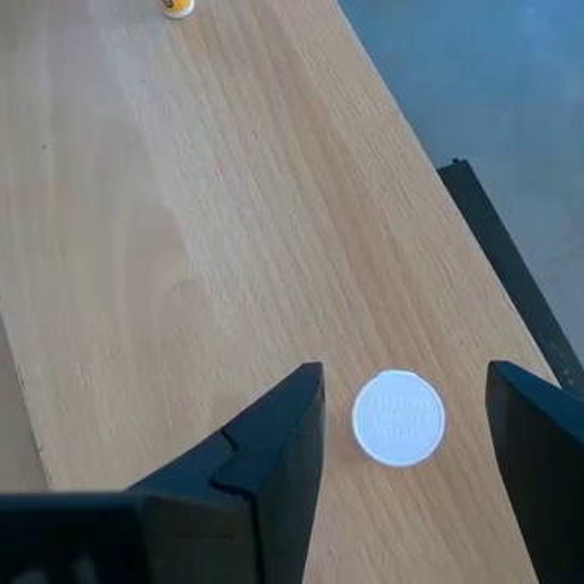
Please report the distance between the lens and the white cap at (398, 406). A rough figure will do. 6 inches.
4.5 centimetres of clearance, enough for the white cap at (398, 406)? Yes.
